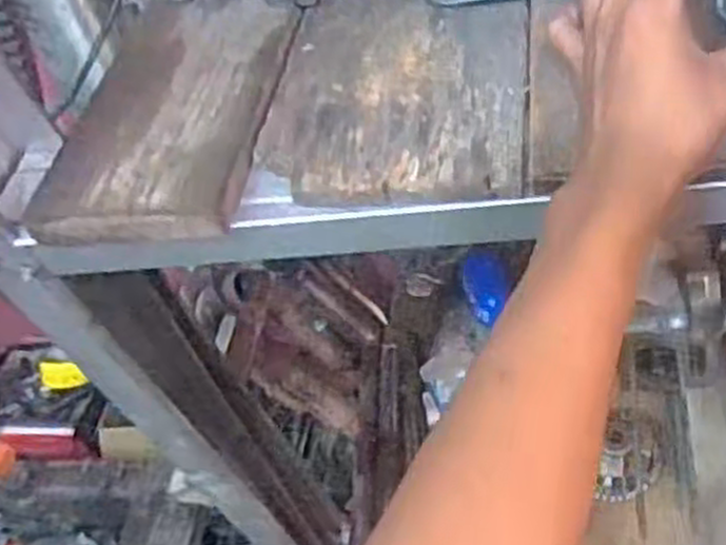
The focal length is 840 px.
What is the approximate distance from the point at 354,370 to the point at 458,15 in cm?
61.3

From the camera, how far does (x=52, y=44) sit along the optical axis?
79.1cm

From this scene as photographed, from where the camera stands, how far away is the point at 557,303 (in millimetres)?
337

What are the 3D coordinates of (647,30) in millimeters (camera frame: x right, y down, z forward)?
(127, -109, 354)

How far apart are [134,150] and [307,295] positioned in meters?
0.597

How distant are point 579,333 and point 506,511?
0.075 m

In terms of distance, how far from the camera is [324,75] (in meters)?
0.519

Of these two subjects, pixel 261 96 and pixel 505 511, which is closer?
pixel 505 511

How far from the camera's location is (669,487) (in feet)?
2.876

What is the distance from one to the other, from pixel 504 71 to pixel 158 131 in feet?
0.643

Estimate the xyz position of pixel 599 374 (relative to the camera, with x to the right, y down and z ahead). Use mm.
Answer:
(95, 42, 330)

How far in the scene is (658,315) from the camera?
0.818 m

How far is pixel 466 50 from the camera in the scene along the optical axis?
50.7 cm

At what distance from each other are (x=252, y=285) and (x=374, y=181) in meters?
0.387

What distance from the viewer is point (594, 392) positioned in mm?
326

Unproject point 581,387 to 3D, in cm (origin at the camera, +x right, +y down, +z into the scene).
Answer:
(8.6, 4.5, 32.4)

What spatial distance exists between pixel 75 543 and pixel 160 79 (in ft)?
3.665

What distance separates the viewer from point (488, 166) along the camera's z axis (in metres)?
0.441

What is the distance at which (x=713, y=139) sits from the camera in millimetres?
362
